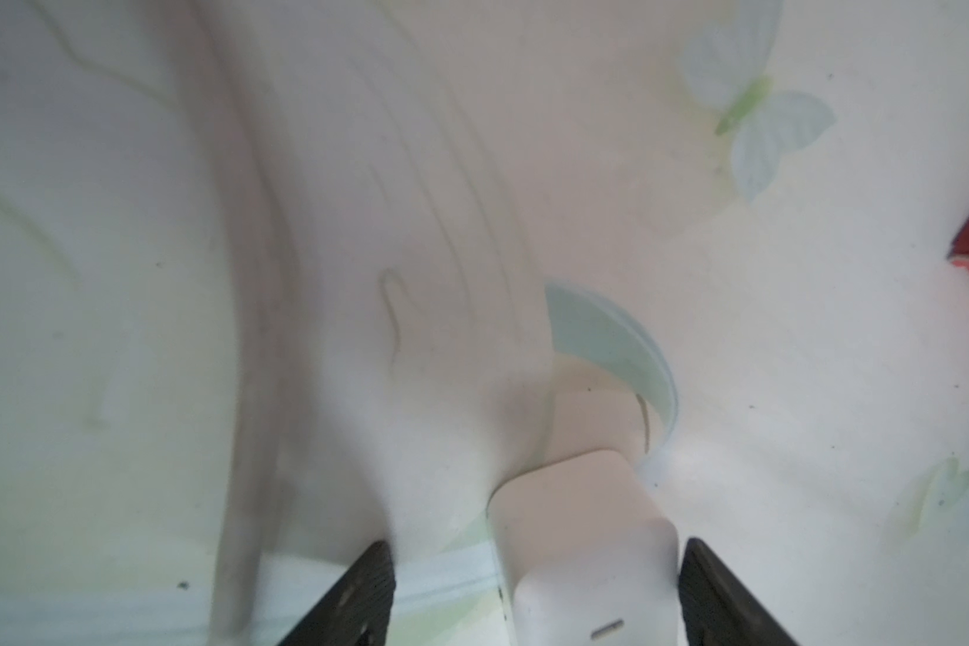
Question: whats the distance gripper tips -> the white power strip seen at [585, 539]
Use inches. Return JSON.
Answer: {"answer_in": 0.7}

